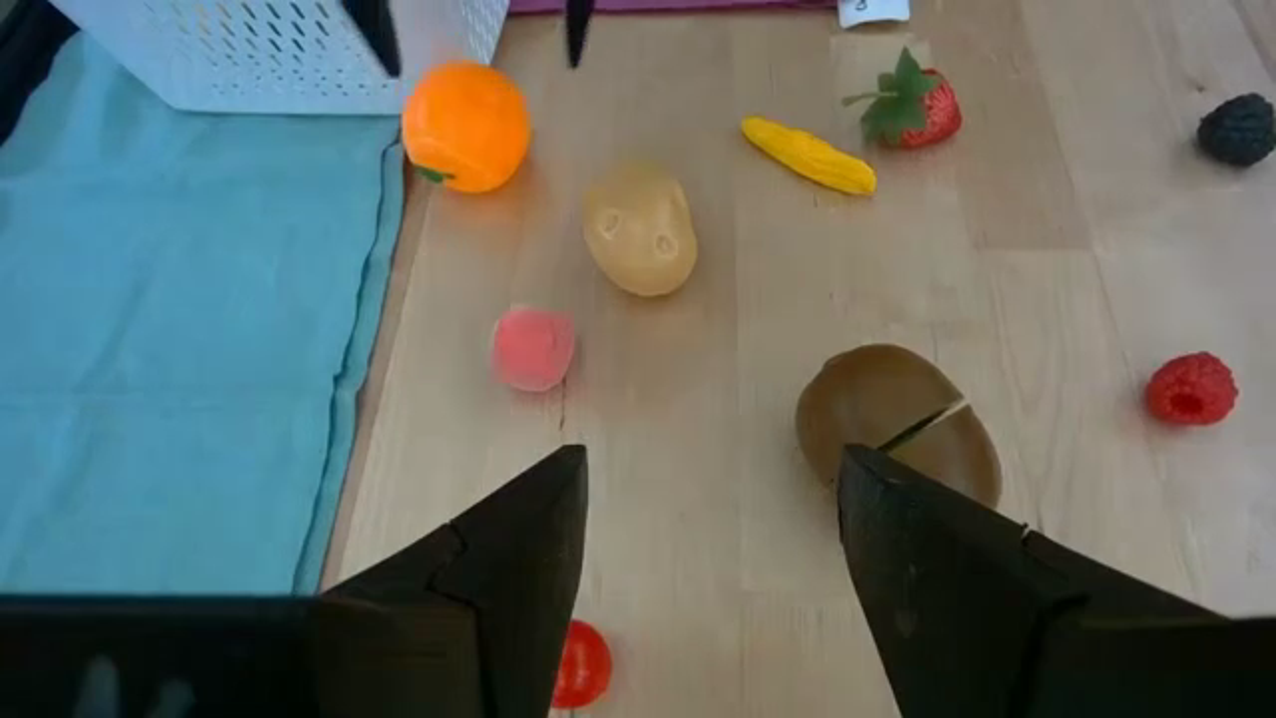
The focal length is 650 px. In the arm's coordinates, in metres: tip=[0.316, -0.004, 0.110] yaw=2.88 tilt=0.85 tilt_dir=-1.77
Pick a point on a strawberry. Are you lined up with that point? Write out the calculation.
Strawberry: pixel (908, 108)
Where the gripper would land if lowered straight down: (702, 593)
Offset right in the picture ≈ 0.092 m
Offset up in the picture ≈ 0.181 m
Picture right, in the arm's axes = (cos(yaw), sin(yaw)) = (cos(2.88), sin(2.88)) = (-0.966, 0.259)
Picture up, in the arm's axes = (-sin(yaw), cos(yaw)) = (-0.259, -0.966)
Move = offset right * picture right + offset up * picture up = 0.092 * (-0.966, 0.259) + 0.181 * (-0.259, -0.966) = (-0.136, -0.151) m
Target = tip + move = (0.316, -0.004) + (-0.136, -0.151) = (0.180, -0.155) m
Length of the move = sqrt((-0.136)^2 + (-0.151)^2) = 0.203 m
Lined up (within 0.02 m)? 0.203 >= 0.02, so no
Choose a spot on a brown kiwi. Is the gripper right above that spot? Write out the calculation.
Brown kiwi: pixel (898, 421)
Where the gripper would land if lowered straight down: (702, 593)
Offset right in the picture ≈ 0.058 m
Offset up in the picture ≈ 0.039 m
Picture right, in the arm's axes = (cos(yaw), sin(yaw)) = (cos(2.88), sin(2.88)) = (-0.966, 0.259)
Picture up, in the arm's axes = (-sin(yaw), cos(yaw)) = (-0.259, -0.966)
Move = offset right * picture right + offset up * picture up = 0.058 * (-0.966, 0.259) + 0.039 * (-0.259, -0.966) = (-0.066, -0.023) m
Target = tip + move = (0.316, -0.004) + (-0.066, -0.023) = (0.250, -0.027) m
Length of the move = sqrt((-0.066)^2 + (-0.023)^2) = 0.070 m
Lined up (within 0.02 m)? 0.070 >= 0.02, so no
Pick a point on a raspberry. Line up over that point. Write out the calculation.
Raspberry: pixel (1191, 389)
Where the gripper would land if lowered straight down: (702, 593)
Offset right in the picture ≈ 0.163 m
Offset up in the picture ≈ 0.057 m
Picture right, in the arm's axes = (cos(yaw), sin(yaw)) = (cos(2.88), sin(2.88)) = (-0.966, 0.259)
Picture up, in the arm's axes = (-sin(yaw), cos(yaw)) = (-0.259, -0.966)
Move = offset right * picture right + offset up * picture up = 0.163 * (-0.966, 0.259) + 0.057 * (-0.259, -0.966) = (-0.172, -0.013) m
Target = tip + move = (0.316, -0.004) + (-0.172, -0.013) = (0.144, -0.017) m
Length of the move = sqrt((-0.172)^2 + (-0.013)^2) = 0.172 m
Lined up before moving (within 0.02 m)? 0.172 >= 0.02, so no
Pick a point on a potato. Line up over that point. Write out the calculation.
Potato: pixel (638, 230)
Where the gripper would land if lowered straight down: (702, 593)
Offset right in the picture ≈ -0.018 m
Offset up in the picture ≈ 0.121 m
Picture right, in the arm's axes = (cos(yaw), sin(yaw)) = (cos(2.88), sin(2.88)) = (-0.966, 0.259)
Picture up, in the arm's axes = (-sin(yaw), cos(yaw)) = (-0.259, -0.966)
Move = offset right * picture right + offset up * picture up = -0.018 * (-0.966, 0.259) + 0.121 * (-0.259, -0.966) = (-0.014, -0.122) m
Target = tip + move = (0.316, -0.004) + (-0.014, -0.122) = (0.302, -0.126) m
Length of the move = sqrt((-0.014)^2 + (-0.122)^2) = 0.123 m
Lined up before moving (within 0.02 m)? 0.123 >= 0.02, so no
